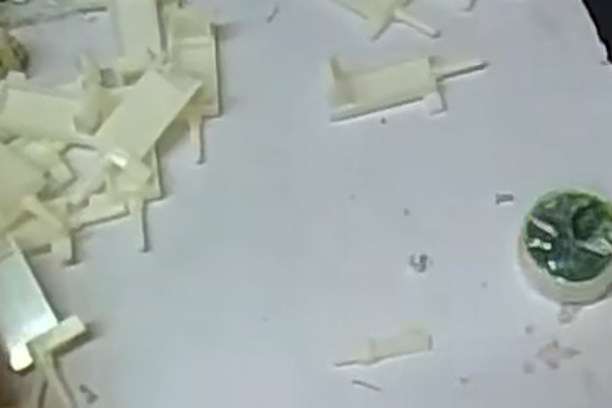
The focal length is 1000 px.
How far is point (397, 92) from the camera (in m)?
0.357
